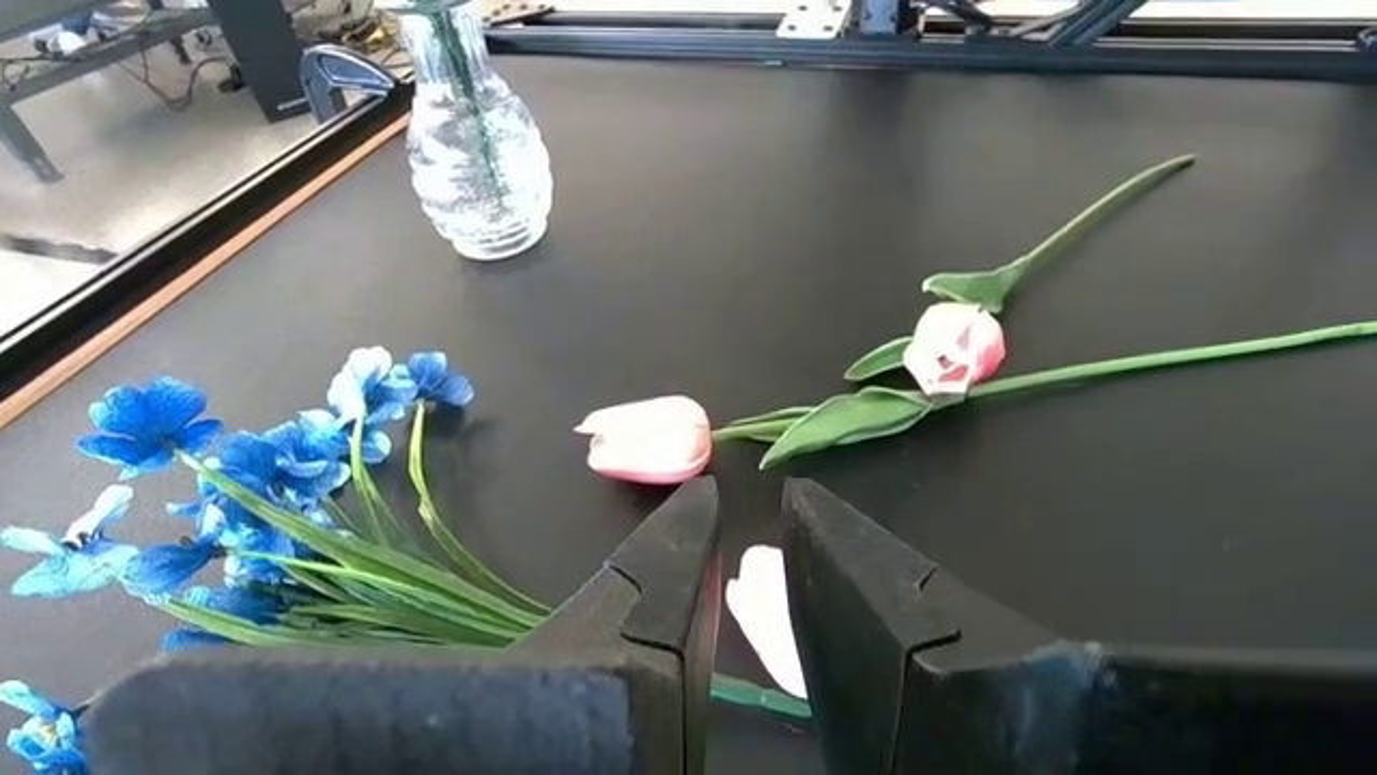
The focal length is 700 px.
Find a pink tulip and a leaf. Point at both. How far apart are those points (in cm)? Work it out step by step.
Pink tulip: pixel (652, 433), depth ≈ 25.2 cm
Leaf: pixel (853, 418), depth ≈ 26.2 cm
Offset across the image ≈ 7.5 cm
Depth offset = 26.2 − 25.2 = 1.0 cm
Distance = √(offset across the image² + depth offset²) = √(7.5² + 1.0²) = 7.6 cm
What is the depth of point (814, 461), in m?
0.270
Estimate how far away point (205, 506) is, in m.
0.196
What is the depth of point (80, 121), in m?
3.281
